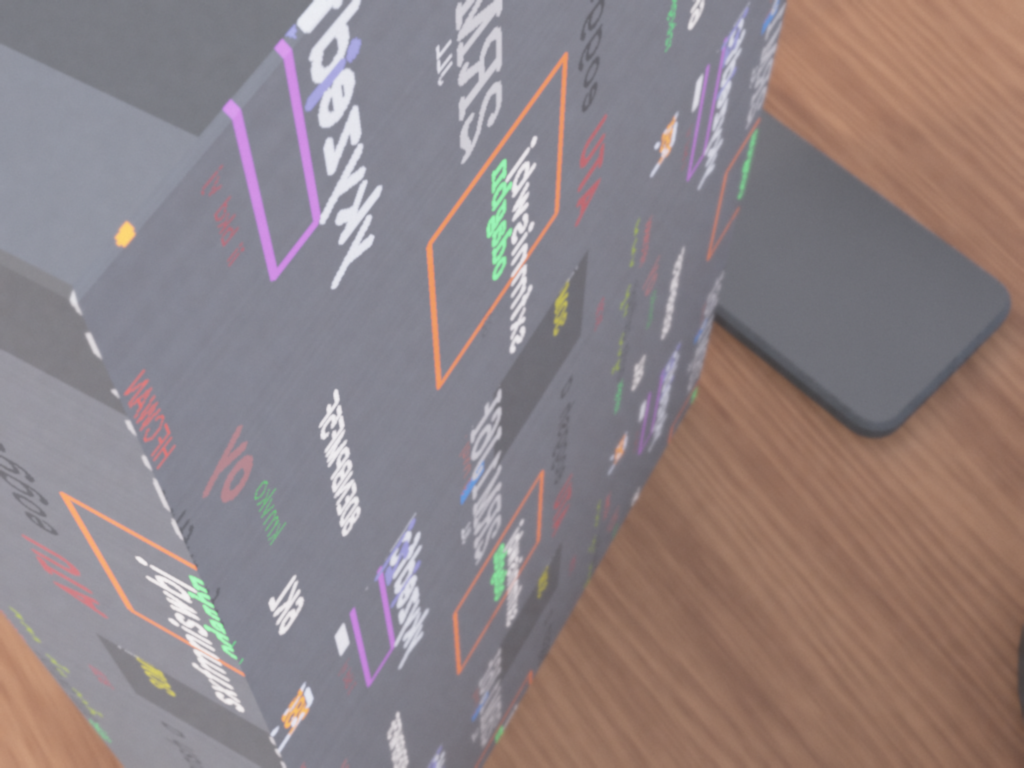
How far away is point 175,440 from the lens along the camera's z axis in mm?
136

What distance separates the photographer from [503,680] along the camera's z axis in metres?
0.360

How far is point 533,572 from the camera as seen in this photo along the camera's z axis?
332 millimetres

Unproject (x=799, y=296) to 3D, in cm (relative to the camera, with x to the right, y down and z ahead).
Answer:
(8.8, -2.7, 45.7)

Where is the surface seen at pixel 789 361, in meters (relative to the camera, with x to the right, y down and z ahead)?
(0.083, -0.007, 0.446)

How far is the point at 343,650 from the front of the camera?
21.9cm

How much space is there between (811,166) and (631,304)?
20.5 cm

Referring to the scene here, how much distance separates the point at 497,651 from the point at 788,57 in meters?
0.269

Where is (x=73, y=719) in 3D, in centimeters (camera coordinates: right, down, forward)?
(-11.7, 9.0, 39.8)

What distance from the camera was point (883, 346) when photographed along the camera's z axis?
448 mm

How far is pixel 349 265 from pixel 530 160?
4.8cm

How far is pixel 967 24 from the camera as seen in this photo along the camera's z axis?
0.525 m

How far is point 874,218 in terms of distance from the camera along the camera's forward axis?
0.472 m

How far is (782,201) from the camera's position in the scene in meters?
0.475

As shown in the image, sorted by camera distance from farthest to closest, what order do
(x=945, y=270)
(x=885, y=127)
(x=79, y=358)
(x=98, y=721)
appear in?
1. (x=885, y=127)
2. (x=945, y=270)
3. (x=98, y=721)
4. (x=79, y=358)

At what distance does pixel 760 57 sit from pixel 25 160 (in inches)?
8.46

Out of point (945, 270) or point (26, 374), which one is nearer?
point (26, 374)

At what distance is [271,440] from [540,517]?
0.520ft

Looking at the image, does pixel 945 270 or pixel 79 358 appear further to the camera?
pixel 945 270

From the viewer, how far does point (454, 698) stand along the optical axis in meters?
0.314

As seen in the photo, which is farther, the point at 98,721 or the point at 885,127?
the point at 885,127

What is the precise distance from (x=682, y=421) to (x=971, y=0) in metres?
0.204

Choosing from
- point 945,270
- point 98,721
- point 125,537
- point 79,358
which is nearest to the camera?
point 79,358
